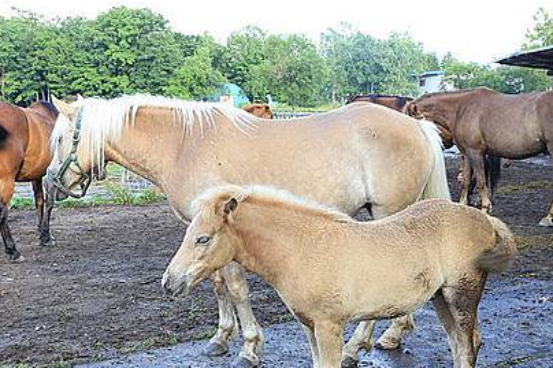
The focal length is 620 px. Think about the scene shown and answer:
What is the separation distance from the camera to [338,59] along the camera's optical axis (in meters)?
71.2

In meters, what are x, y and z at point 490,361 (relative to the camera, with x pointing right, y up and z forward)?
(1.42, -1.18, 4.17)

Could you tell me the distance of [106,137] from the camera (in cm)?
450

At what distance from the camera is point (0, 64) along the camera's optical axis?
41.1m

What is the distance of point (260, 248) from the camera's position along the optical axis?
115 inches

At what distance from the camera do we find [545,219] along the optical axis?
8.80 metres

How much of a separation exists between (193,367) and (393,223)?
1.85m

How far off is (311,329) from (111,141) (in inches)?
91.4

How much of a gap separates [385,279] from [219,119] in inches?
78.5

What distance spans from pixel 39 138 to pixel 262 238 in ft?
17.8

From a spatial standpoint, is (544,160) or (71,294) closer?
(71,294)

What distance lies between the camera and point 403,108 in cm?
1191

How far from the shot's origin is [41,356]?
4325 mm

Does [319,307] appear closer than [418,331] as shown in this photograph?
Yes

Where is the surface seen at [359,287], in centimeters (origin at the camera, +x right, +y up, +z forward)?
(38, -47, 285)

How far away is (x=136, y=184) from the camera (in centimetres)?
1392

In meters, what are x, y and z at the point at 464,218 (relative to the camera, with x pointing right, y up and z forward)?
(0.94, -0.17, 3.16)

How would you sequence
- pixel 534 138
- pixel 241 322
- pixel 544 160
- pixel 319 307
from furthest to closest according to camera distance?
pixel 544 160 → pixel 534 138 → pixel 241 322 → pixel 319 307

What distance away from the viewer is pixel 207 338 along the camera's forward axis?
4.71 meters

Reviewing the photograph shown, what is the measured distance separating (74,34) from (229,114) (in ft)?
137

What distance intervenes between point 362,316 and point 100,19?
42.3 meters

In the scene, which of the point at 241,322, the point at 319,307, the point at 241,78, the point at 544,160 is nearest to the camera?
the point at 319,307

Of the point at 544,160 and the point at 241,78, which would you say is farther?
the point at 241,78
